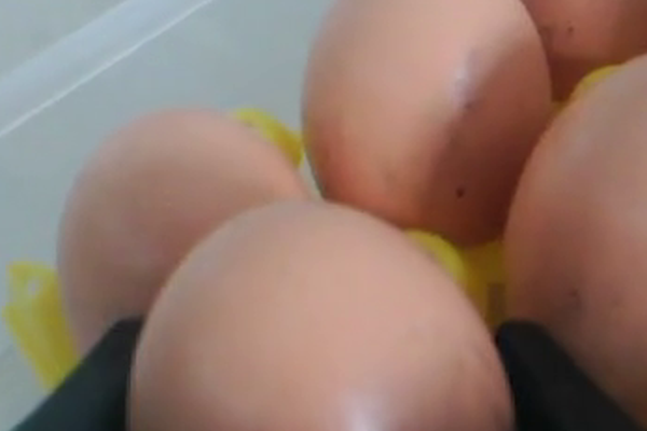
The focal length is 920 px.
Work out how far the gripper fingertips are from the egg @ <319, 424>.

Approximately 0.035 meters.

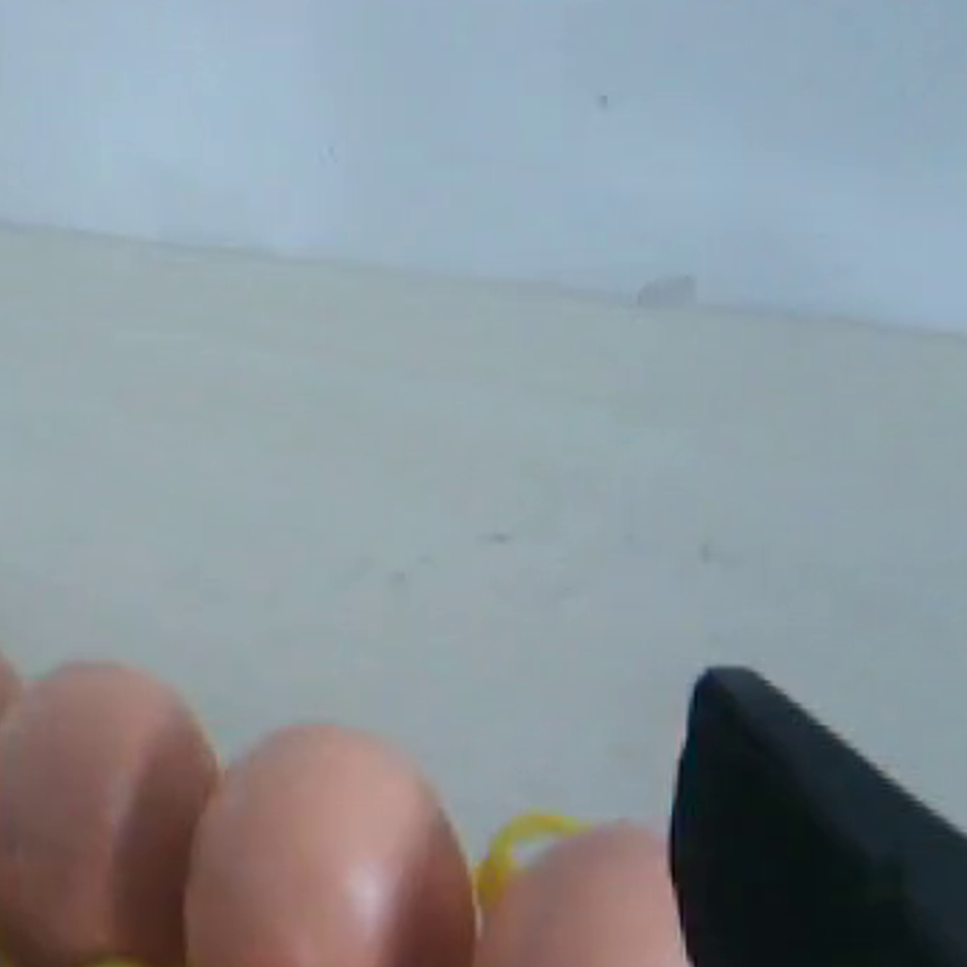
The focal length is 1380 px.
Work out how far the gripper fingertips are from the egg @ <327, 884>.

Approximately 0.074 meters.

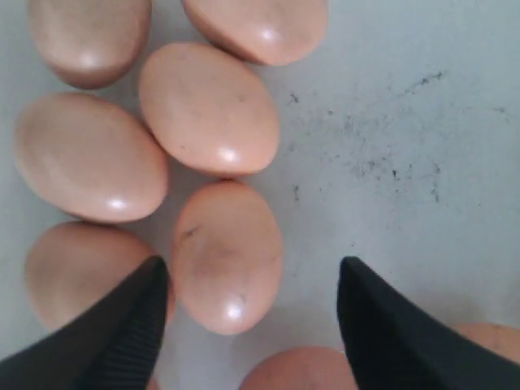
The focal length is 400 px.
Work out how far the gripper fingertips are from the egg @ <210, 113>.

Approximately 0.058 meters.

